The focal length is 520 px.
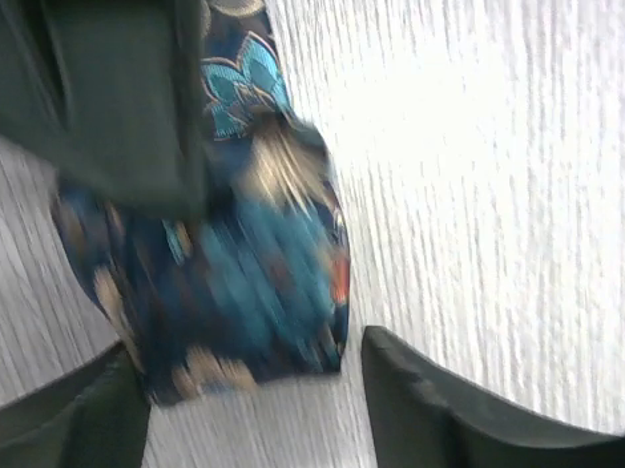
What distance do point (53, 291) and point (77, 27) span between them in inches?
3.90

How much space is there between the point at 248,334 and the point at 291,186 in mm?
32

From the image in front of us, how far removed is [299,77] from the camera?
145 mm

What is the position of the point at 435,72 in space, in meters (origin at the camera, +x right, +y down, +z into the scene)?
(0.034, -0.045, 0.150)

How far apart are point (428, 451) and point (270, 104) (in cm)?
7.8

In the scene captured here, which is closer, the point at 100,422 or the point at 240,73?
the point at 100,422

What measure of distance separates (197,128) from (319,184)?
29 millimetres

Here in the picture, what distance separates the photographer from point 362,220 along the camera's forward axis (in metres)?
0.157

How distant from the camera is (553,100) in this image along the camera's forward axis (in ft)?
0.516

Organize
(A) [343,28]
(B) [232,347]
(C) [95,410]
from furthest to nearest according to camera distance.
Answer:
(A) [343,28] → (B) [232,347] → (C) [95,410]

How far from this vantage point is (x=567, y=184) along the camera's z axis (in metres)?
0.164

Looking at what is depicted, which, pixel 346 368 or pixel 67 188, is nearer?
pixel 67 188

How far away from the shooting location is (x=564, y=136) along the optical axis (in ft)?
0.526

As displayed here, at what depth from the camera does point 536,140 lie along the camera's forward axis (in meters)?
0.159

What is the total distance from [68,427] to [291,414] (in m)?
0.102

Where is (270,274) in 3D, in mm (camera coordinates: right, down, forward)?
(-9, 8, 105)

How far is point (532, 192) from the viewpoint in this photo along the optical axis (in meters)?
0.163

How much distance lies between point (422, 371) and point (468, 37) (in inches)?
3.74

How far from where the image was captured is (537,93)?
15.6cm

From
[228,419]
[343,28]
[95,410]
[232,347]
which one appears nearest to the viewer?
[95,410]

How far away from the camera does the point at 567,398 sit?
182 millimetres

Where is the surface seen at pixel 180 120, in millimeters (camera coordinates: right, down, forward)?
(-22, -19, 87)

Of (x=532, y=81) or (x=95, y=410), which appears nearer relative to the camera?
(x=95, y=410)
